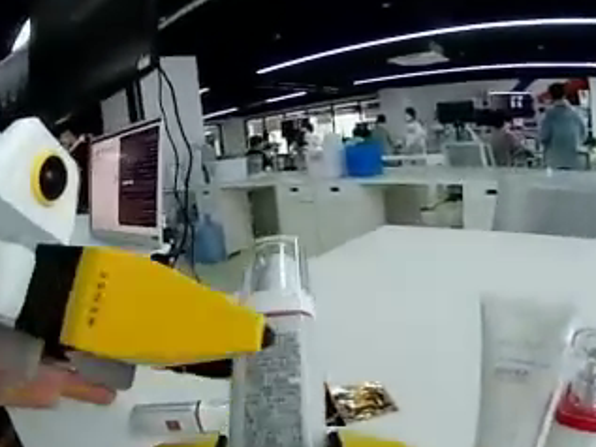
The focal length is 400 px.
**Question:** Which is at less depth: the red-collared bottle at pixel (576, 423) or the white tube at pixel (514, 393)? Return JSON.
**Answer:** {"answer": "red-collared bottle"}

**Question:** Tell me the distance from the camera to pixel (425, 12). Report lengths in feet. A rough figure will do. Return JSON.
**Answer:** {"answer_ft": 13}

**Question:** Give me the range from the camera to pixel (245, 237). Report lengths in feet. A rough figure will do. Return JSON.
**Answer:** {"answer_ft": 13}

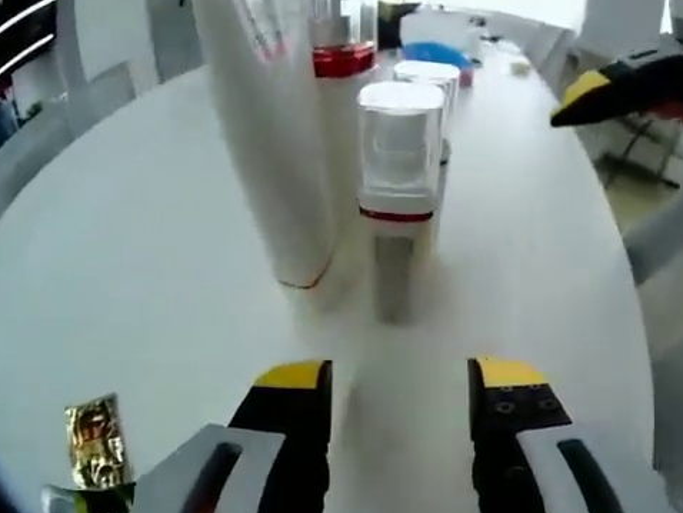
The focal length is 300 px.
**Question:** Which is at less depth: pixel (200, 272) or the tall white tube at pixel (263, 95)? Return JSON.
**Answer:** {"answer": "tall white tube at pixel (263, 95)"}

**Question:** Tell me the distance from the camera to pixel (583, 25). Report lengths in feet. A rough figure will do. Return JSON.
**Answer:** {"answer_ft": 3}

